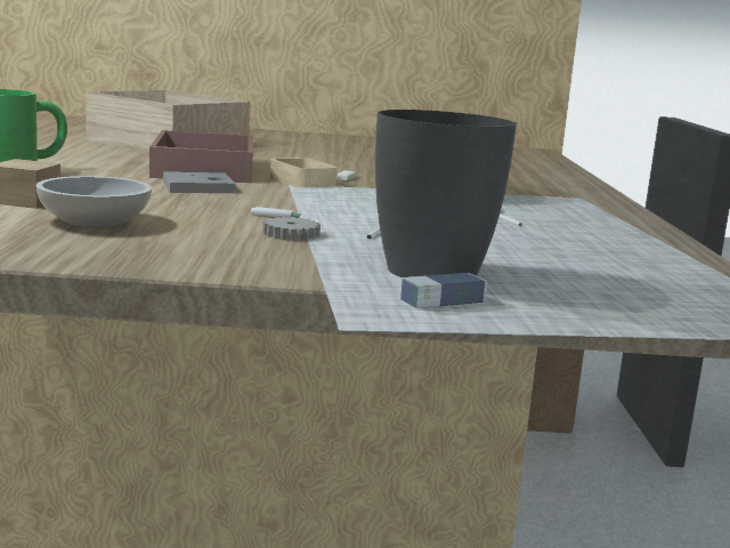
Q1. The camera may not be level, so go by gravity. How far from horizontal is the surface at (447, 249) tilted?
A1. Approximately 76 deg.

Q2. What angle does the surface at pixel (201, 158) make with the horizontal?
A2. Approximately 90 deg.

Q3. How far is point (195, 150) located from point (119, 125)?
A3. Approximately 24.1 centimetres.

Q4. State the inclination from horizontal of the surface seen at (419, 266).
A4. Approximately 73 deg.

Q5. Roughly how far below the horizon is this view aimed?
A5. Approximately 15 deg.

